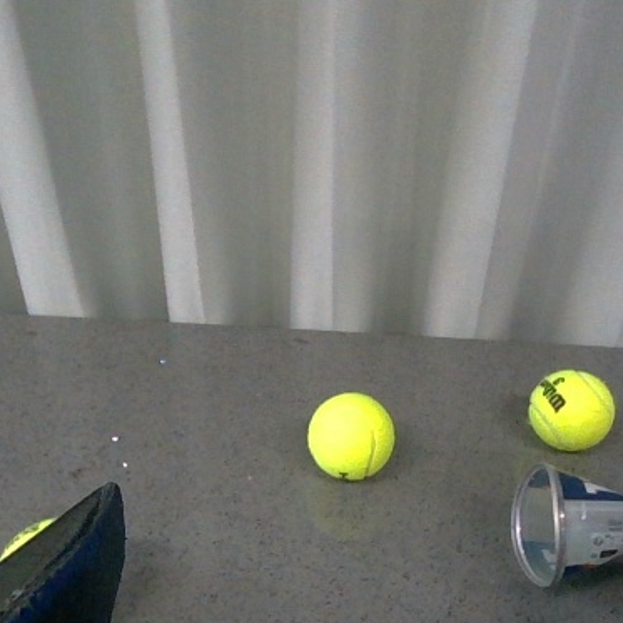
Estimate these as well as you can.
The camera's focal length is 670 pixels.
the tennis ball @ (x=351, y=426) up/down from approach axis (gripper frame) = Down 213 mm.
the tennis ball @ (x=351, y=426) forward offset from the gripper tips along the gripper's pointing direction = 334 mm.
